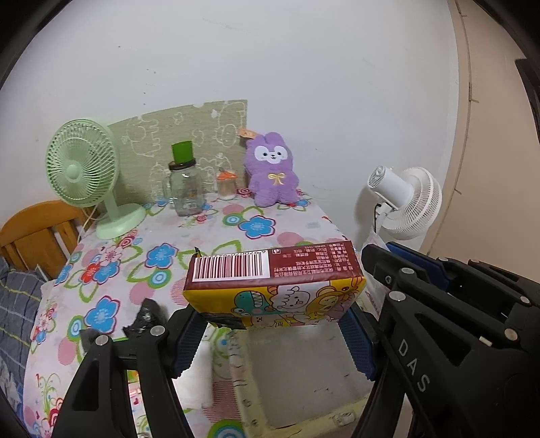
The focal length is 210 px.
**Set the gripper width for the purple plush rabbit at (x=272, y=170): how wide is it? Use a full sentence.**
The span of the purple plush rabbit at (x=272, y=170) from edge to edge is 12.3 centimetres.

**Which object, the small orange-lidded bottle at (x=226, y=185) or the pale storage box at (x=294, y=377), has more distance to the camera? Use a full sentence.**
Ranking the small orange-lidded bottle at (x=226, y=185) and the pale storage box at (x=294, y=377) by depth, the farther comes out as the small orange-lidded bottle.

**Which is closer: the worktop at (x=209, y=236), the purple plush rabbit at (x=272, y=170)? Use a full sentence.**
Out of the worktop at (x=209, y=236) and the purple plush rabbit at (x=272, y=170), closest to the camera is the worktop.

**Estimate depth: the tissue pack at (x=275, y=285). Use a full sentence.**
The z-distance from the camera to the tissue pack at (x=275, y=285) is 7.3 centimetres.

